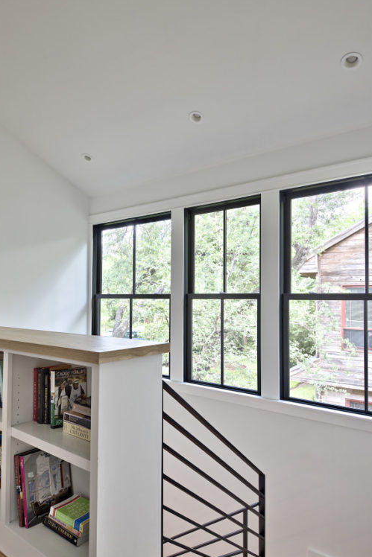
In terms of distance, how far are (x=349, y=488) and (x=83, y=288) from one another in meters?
3.08

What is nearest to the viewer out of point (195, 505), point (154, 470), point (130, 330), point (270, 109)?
point (154, 470)

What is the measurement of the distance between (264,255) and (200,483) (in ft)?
6.41

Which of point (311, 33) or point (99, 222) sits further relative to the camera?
point (99, 222)

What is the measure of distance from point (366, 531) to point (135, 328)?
2.43 meters

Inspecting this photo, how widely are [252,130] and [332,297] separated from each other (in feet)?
4.37

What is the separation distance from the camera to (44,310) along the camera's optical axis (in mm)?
3814

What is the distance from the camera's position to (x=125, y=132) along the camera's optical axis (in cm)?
319

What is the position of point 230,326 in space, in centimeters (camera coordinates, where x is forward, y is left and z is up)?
(315, -36, -40)

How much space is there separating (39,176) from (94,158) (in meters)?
0.67

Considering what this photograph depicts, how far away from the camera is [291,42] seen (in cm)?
222

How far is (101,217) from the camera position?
413 centimetres

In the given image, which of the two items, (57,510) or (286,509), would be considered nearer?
(57,510)

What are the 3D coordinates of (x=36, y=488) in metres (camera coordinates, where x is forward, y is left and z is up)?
(1.46, 0.60, -0.85)

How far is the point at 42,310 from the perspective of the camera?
3796 mm

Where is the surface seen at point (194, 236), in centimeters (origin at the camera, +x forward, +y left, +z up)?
(347, -7, 38)

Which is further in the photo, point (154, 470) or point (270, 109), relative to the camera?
point (270, 109)

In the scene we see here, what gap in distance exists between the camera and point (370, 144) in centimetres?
257

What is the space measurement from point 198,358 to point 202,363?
59 millimetres

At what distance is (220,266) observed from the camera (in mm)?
3249

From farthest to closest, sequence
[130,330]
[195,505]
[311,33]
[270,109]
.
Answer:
[130,330]
[195,505]
[270,109]
[311,33]

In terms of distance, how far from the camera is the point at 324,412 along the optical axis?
102 inches

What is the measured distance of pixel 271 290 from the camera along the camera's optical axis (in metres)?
2.88
